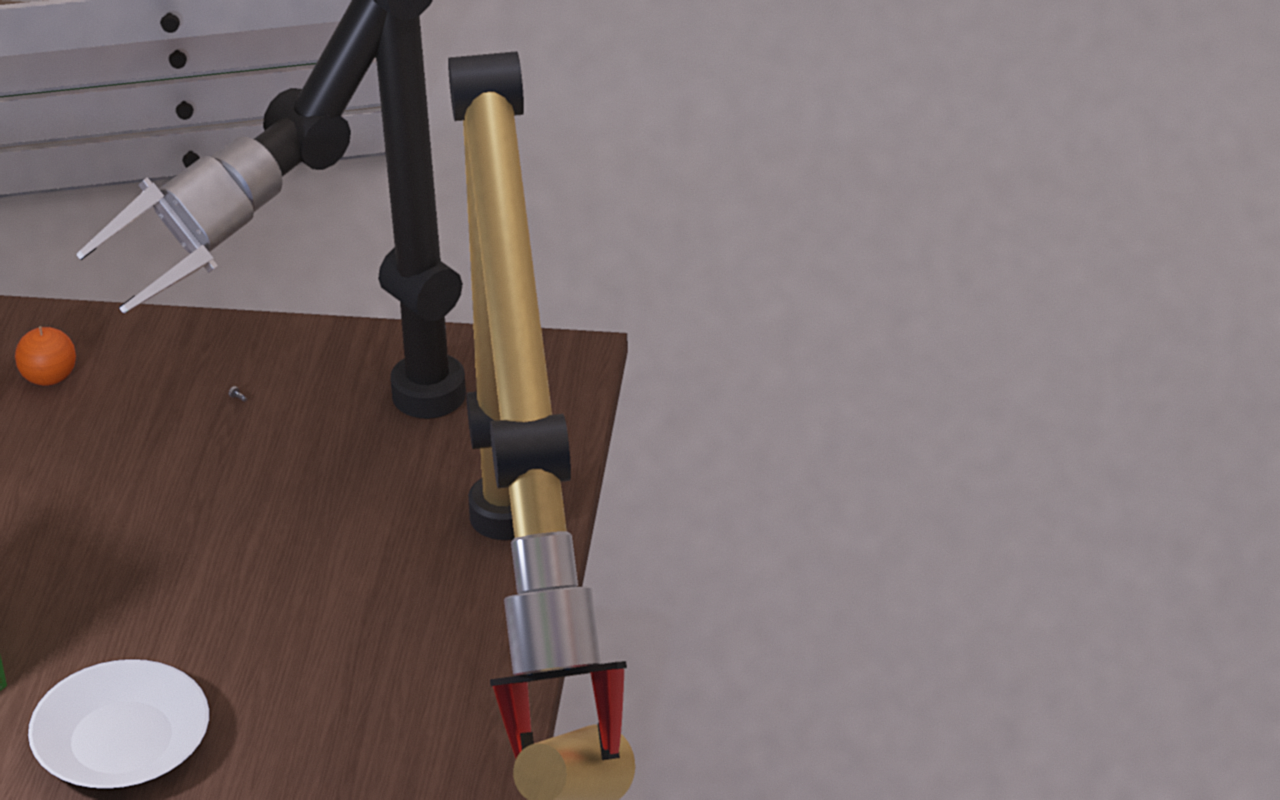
### Compare the cup at x=573, y=768 with the plate at x=118, y=723: which one is closer to the camera?
The cup

### Which is more close to camera, the point at x=405, y=408 or the point at x=1033, y=504?
The point at x=405, y=408

### Can you see whether the point at x=261, y=53 or the point at x=730, y=554 is farther from the camera?
The point at x=261, y=53

